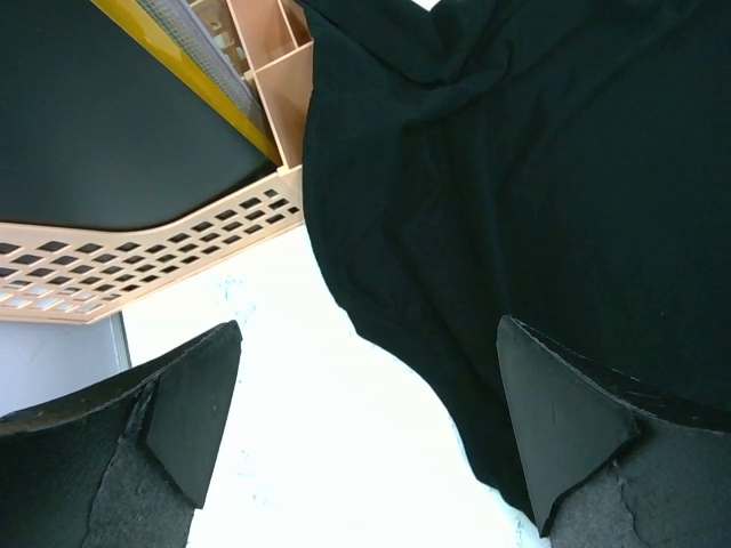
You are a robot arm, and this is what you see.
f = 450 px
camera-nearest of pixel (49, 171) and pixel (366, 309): Pixel (49, 171).
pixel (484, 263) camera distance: 31.9 cm.
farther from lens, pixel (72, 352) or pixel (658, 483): Pixel (72, 352).
